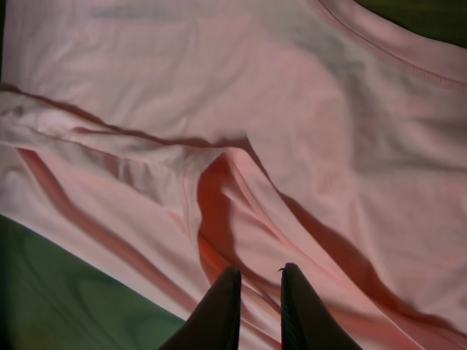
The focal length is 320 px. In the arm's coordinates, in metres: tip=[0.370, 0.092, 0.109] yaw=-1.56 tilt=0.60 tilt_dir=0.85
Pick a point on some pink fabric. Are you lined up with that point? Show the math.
Pink fabric: at (251, 134)
Where the gripper would land if it went straight down: (345, 222)
Gap right in the image ≈ -0.067 m
Gap up in the image ≈ 0.058 m
Image right, in the arm's axes = (cos(yaw), sin(yaw)) = (cos(-1.56), sin(-1.56)) = (0.011, -1.000)
Image up, in the arm's axes = (-sin(yaw), cos(yaw)) = (1.000, 0.011)
Move = gap right × image right + gap up × image up = -0.067 × (0.011, -1.000) + 0.058 × (1.000, 0.011) = (0.057, 0.068) m
Goal = tip + move = (0.370, 0.092) + (0.057, 0.068) = (0.427, 0.160) m
Length of the move = √(0.057² + 0.068²) = 0.089 m
Lined up (within 0.02 m)? 0.089 ≥ 0.02, so no
